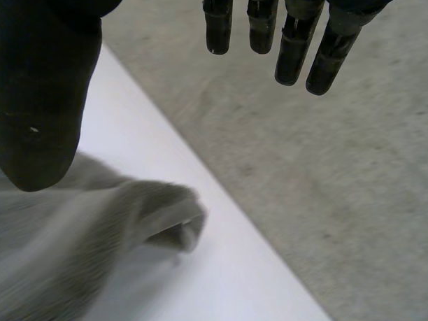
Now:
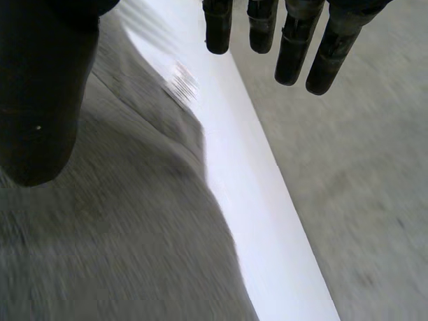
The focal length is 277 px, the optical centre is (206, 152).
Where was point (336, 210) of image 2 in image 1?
[210, 125]
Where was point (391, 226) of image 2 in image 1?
[250, 119]
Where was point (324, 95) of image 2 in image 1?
[171, 32]
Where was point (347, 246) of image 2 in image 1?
[227, 150]
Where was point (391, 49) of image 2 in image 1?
out of view
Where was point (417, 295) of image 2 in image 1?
[280, 163]
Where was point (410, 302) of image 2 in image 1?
[278, 171]
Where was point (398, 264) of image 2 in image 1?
[262, 146]
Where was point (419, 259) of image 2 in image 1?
[274, 136]
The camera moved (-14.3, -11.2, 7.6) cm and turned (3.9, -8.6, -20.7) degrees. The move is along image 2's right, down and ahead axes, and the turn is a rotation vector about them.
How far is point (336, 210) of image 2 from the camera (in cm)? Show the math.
In image 1: (210, 125)
Lens distortion: small
With the camera's turn undone = (210, 125) rotated by (-3.9, 8.6, 20.7) degrees = (257, 154)
Disparity in x = 257 - 336 = -79 px
Pixels from centre = 257 - 206 = 51 px
Depth = (focal length * move right - pixels from centre * move ahead) / disparity = (277 * (-14.3) - 51 * 7.6) / (-79) = (-3961.1 - 387.6) / (-79) = -4348.7 / (-79) = 55.0 cm
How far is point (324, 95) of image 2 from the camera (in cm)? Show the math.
In image 1: (171, 32)
Lens distortion: small
With the camera's turn undone = (171, 32) rotated by (-3.9, 8.6, 20.7) degrees = (253, 56)
Disparity in x = 253 - 324 = -71 px
Pixels from centre = 253 - 206 = 47 px
Depth = (focal length * move right - pixels from centre * move ahead) / disparity = (277 * (-14.3) - 47 * 7.6) / (-71) = (-3961.1 - 357.2) / (-71) = -4318.3 / (-71) = 60.8 cm
